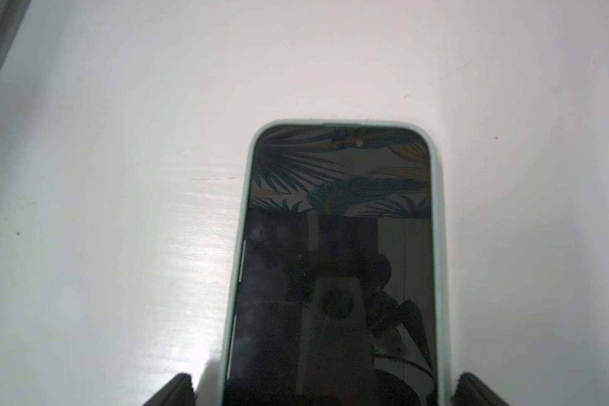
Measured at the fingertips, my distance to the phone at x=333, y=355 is 1.1 cm.
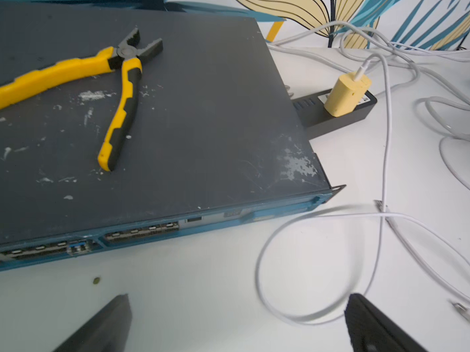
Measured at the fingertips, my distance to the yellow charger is 27.1 cm.
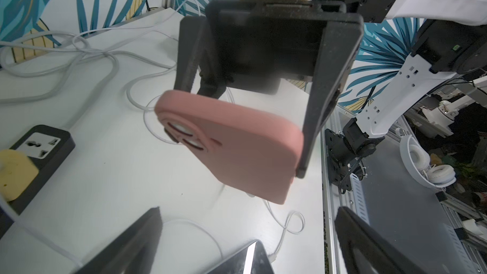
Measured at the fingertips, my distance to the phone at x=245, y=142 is 4.1 cm.
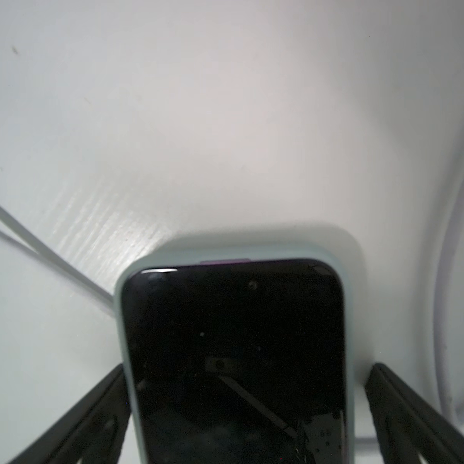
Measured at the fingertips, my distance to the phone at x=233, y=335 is 2.3 cm.
